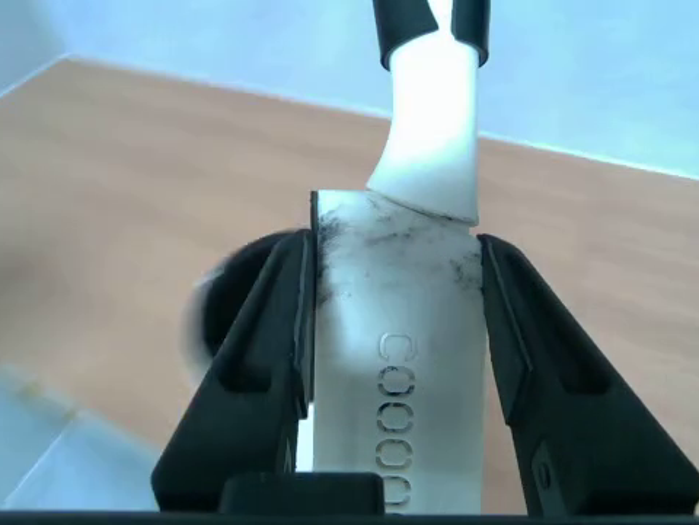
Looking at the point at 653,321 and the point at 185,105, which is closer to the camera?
the point at 653,321

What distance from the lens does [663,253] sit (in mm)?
601

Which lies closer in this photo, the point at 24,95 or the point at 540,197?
the point at 540,197

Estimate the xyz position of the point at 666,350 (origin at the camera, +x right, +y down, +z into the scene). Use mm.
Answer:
(350, 97, 511)

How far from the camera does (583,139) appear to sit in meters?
0.671

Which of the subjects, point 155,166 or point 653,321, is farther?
point 155,166

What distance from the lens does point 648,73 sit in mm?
571

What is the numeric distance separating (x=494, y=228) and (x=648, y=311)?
0.210 metres

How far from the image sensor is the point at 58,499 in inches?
51.77

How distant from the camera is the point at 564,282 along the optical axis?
1.911ft

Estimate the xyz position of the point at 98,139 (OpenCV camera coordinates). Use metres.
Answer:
(-0.487, -0.239, 0.929)

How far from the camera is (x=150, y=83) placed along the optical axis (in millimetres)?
1008

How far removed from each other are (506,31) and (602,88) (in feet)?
0.481

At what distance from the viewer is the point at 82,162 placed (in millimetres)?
880

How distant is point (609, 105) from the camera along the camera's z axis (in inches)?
24.39

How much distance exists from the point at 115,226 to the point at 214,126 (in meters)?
0.285

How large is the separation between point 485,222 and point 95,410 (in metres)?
0.535

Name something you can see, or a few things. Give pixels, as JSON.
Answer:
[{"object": "flat white spatula", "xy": [399, 350]}]
